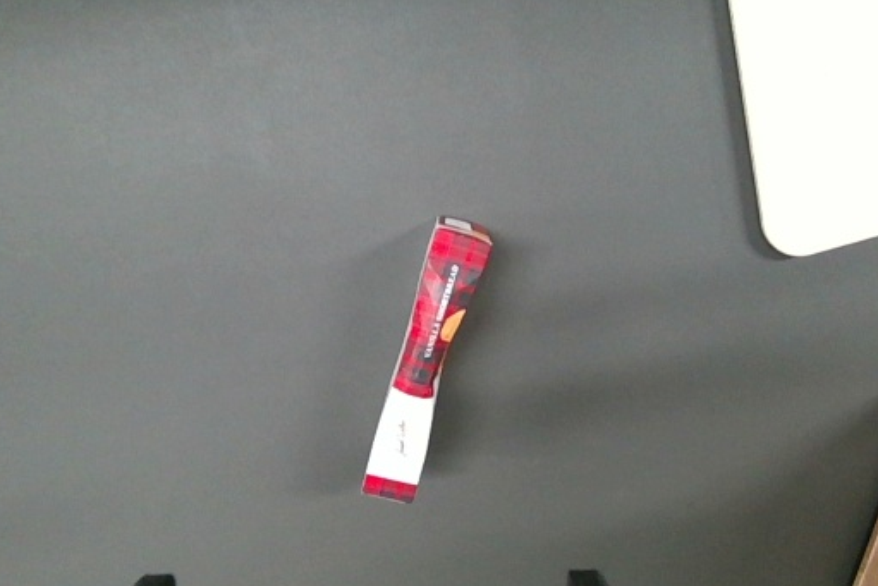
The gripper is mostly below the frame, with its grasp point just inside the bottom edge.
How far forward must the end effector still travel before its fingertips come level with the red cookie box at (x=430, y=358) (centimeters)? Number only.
31.9
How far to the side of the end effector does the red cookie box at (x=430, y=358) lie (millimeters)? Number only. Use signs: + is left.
-23
